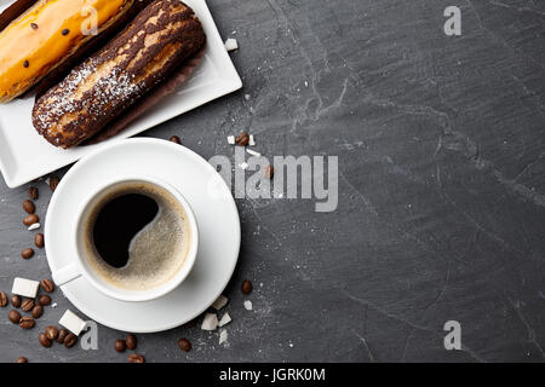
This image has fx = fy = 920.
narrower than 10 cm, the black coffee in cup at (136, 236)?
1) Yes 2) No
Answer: 1) Yes
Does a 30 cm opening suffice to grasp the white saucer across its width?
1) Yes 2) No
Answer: 1) Yes
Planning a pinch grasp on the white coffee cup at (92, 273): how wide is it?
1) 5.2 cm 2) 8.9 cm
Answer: 2) 8.9 cm
